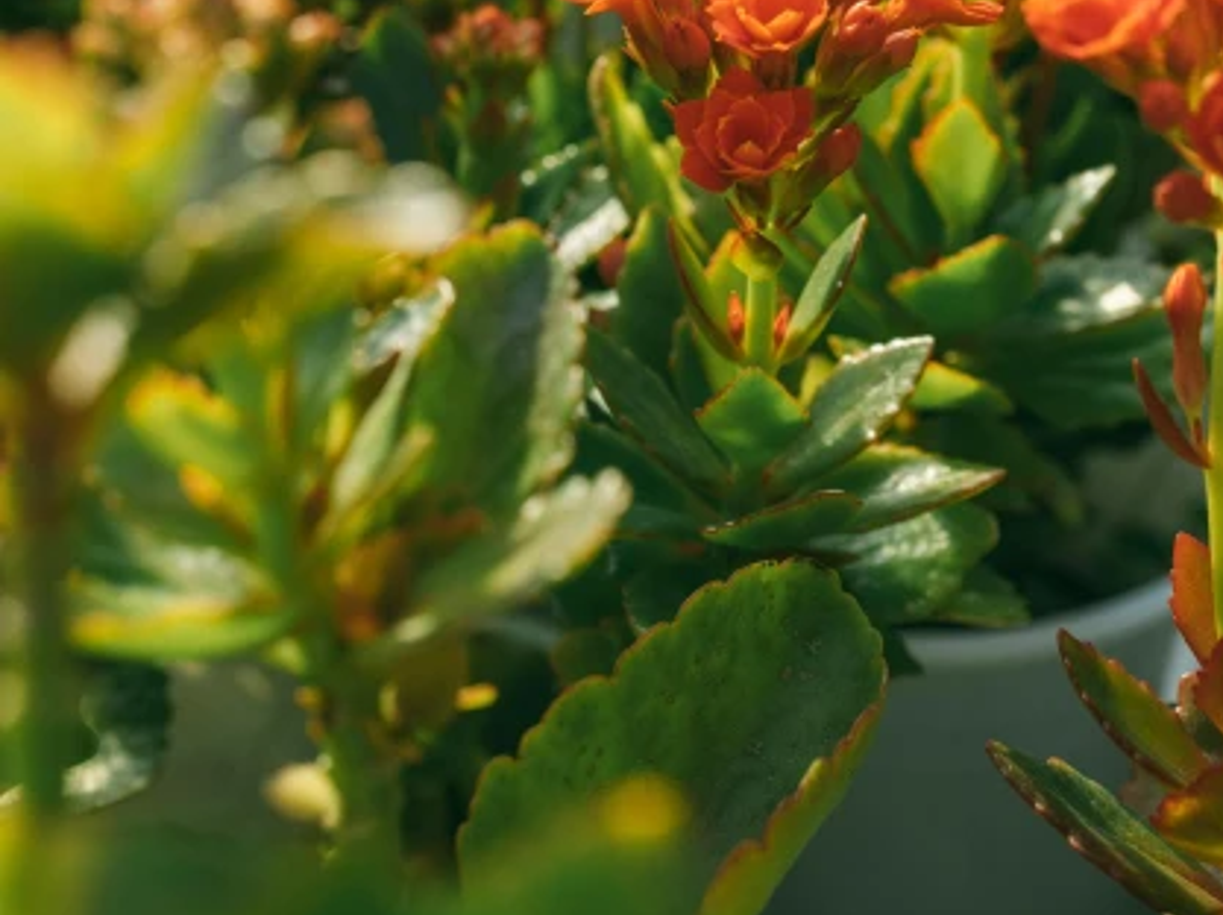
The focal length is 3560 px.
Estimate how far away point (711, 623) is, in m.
0.402
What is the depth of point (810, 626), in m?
0.406
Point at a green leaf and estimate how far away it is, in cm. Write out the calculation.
Pixel: (708, 734)
Edges: (464, 866), (878, 643)
Apparent size = sqrt((878 - 464)^2 + (866 - 643)^2) = 470 px
Actual size ≈ 5.3 cm
Distance = focal length * actual size / apparent size = 3560 * 5.3 / 470 = 40.1 cm
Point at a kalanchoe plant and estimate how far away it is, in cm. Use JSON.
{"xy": [749, 335], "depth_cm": 43.3}
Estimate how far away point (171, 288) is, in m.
0.298
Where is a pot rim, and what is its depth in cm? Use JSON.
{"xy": [1136, 599], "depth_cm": 52.4}
